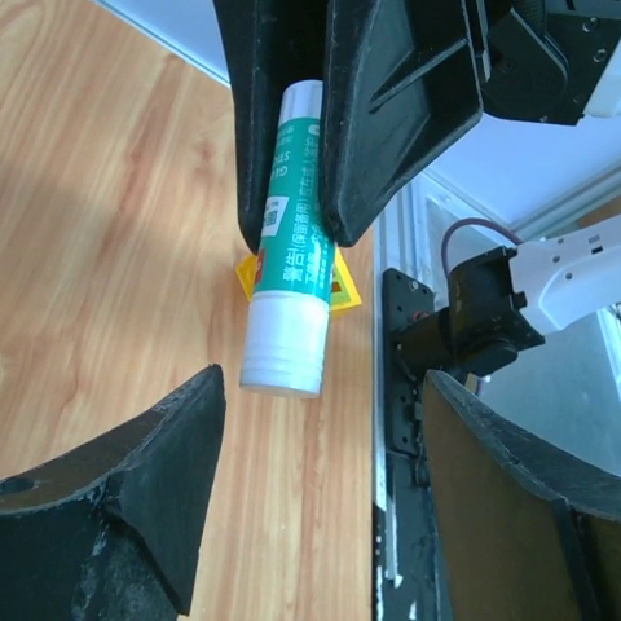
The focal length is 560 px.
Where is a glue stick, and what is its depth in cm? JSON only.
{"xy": [289, 304], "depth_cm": 12.9}
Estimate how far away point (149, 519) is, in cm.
8.2
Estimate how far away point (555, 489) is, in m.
0.07
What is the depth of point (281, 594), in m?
0.38
